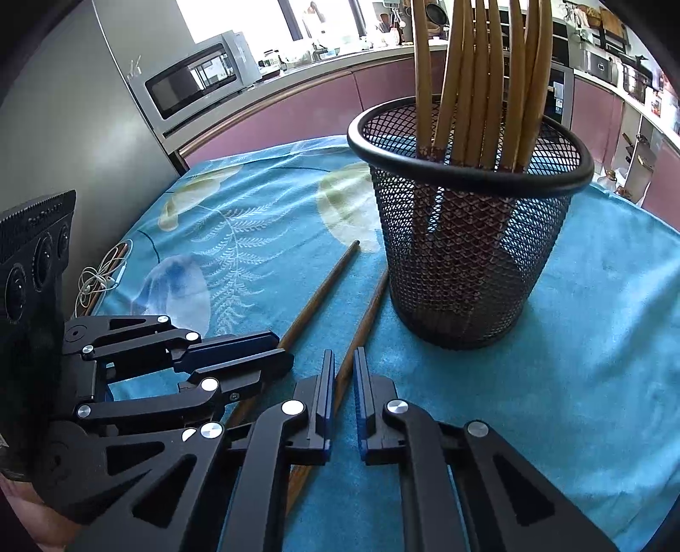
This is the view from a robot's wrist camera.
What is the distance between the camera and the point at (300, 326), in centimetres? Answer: I'd say 15 cm.
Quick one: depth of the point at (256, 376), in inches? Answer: Approximately 5 in.
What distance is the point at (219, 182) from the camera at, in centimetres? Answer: 32 cm from the camera.
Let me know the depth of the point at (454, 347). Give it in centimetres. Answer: 12 cm from the camera.
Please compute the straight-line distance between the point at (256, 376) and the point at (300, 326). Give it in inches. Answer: Around 2 in, point to point.
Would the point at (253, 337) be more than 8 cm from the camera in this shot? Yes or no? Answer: Yes
